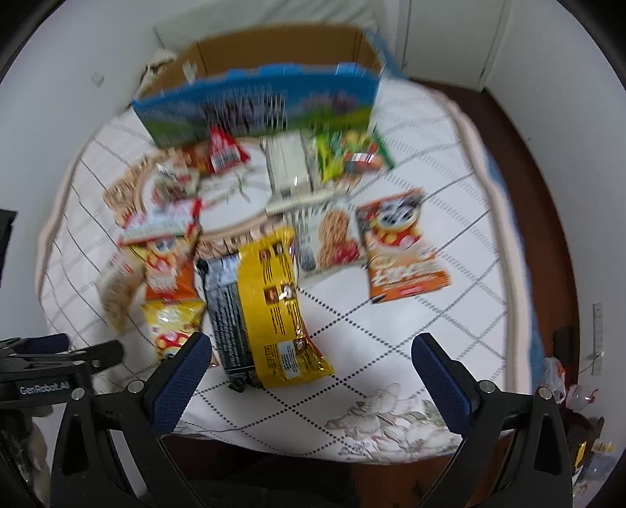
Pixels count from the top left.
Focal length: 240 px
(1) How far is pixel x=442, y=199 from me, looking through this camera (cm)?
Solution: 24.6 cm
(2) How far is pixel x=246, y=417 from me, looking through this camera (cm)?
Solution: 20.9 cm
(3) How far is pixel x=330, y=453 from me, looking through this camera (cm)?
Solution: 19.8 cm
